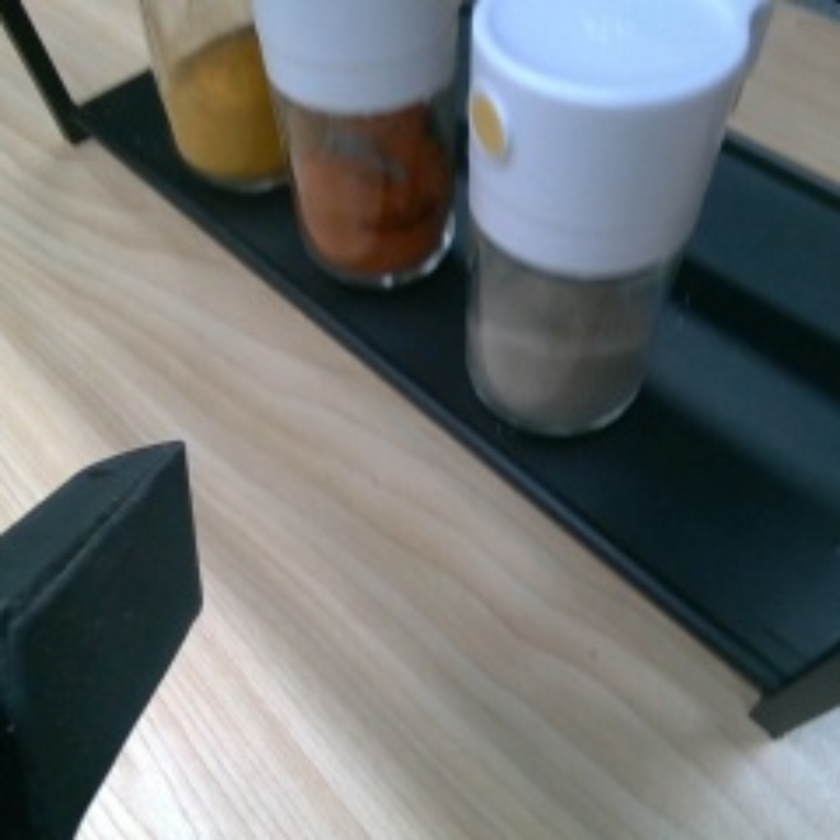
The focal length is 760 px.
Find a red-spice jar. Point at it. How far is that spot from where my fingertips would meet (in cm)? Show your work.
Where the fingertips would meet: pixel (510, 464), depth: about 11.2 cm
Red-spice jar: pixel (362, 54), depth: about 20.8 cm
Forward = object depth - fingertip depth = 20.8 - 11.2 = 9.6 cm
Right of the fingertips: about -3.3 cm
Down from the fingertips: about -10.7 cm
Total distance = sqrt(forward^2 + right^2 + down^2) = sqrt(9.6^2 + (-3.3)^2 + (-10.7)^2) = 14.7 cm
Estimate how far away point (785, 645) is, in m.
0.22
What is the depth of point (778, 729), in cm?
21.2
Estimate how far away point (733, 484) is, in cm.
24.8
